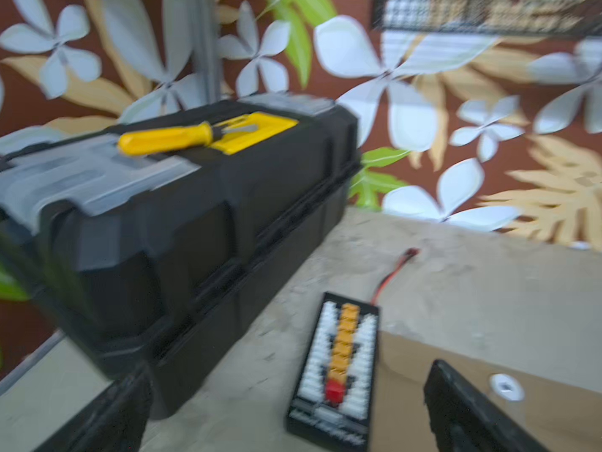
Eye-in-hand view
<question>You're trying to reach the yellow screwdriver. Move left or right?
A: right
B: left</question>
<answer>B</answer>
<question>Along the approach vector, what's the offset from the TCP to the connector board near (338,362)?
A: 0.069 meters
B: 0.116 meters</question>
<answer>B</answer>
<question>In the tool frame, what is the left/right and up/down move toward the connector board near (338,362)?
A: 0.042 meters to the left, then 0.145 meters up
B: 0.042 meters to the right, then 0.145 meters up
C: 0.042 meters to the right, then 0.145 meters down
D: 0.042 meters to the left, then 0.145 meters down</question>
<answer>C</answer>
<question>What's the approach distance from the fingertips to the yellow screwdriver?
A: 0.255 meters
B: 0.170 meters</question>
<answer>B</answer>
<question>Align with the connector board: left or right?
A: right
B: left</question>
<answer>A</answer>
